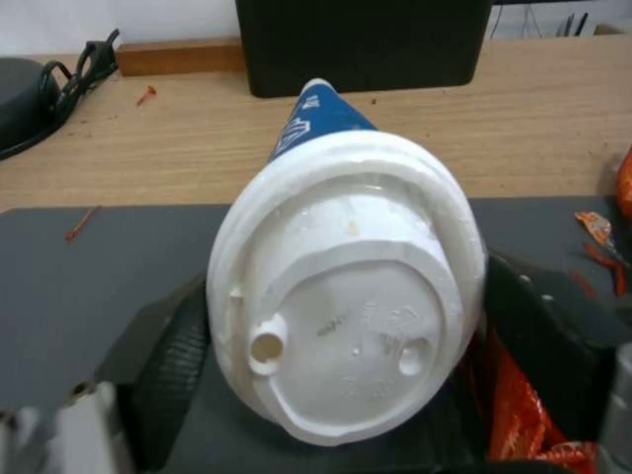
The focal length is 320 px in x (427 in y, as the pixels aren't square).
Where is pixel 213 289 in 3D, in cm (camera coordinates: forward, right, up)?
(10.1, -3.3, -1.1)

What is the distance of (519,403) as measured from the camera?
0.347 feet

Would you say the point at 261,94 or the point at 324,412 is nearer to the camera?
the point at 324,412

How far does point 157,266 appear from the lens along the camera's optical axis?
0.19 metres

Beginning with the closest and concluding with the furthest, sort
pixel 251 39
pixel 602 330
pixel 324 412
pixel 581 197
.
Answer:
pixel 602 330 → pixel 324 412 → pixel 581 197 → pixel 251 39

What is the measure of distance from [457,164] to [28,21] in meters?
0.53

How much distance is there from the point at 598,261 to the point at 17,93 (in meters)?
0.45

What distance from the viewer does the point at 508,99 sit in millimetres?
300

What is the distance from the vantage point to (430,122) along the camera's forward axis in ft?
0.91

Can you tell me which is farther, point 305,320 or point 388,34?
point 388,34

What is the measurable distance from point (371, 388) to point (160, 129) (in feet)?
0.87

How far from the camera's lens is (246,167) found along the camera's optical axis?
0.25 meters

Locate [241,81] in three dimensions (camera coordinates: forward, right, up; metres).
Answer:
(0.340, -0.079, 0.129)

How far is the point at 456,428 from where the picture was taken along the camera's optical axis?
127 mm

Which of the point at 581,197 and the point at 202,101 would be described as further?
the point at 202,101

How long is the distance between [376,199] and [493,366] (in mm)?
72

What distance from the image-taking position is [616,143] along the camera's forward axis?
250mm

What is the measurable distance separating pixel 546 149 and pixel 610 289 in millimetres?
115

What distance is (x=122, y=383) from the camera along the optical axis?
2.87 inches

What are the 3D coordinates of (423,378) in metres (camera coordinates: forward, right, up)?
(0.110, 0.037, -0.035)

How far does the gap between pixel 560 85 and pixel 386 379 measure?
338 mm

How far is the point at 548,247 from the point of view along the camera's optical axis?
18.6 cm

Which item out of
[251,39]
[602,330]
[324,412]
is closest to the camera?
[602,330]
